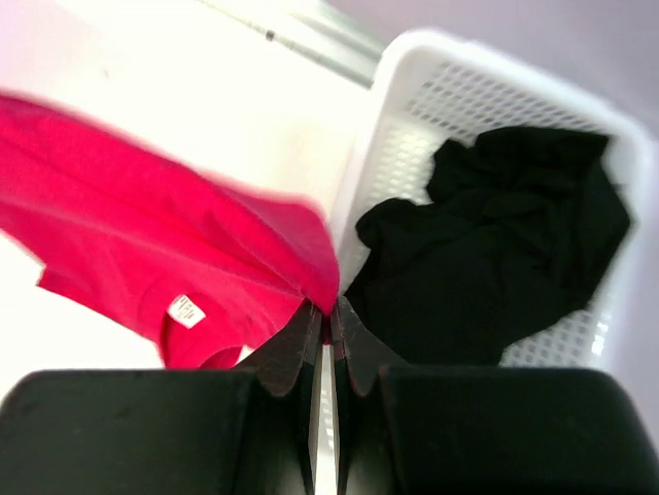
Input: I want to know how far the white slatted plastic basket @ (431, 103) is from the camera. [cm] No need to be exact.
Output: Somewhere near 38 cm.
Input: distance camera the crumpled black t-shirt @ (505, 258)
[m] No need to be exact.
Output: 0.36 m from the camera.
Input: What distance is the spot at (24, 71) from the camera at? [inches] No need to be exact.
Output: 14 in or so.
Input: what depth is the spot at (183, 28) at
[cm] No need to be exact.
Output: I'd estimate 37 cm.
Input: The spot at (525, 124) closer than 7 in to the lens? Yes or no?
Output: No.
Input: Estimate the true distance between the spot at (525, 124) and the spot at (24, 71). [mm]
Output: Roughly 453 mm in a straight line.
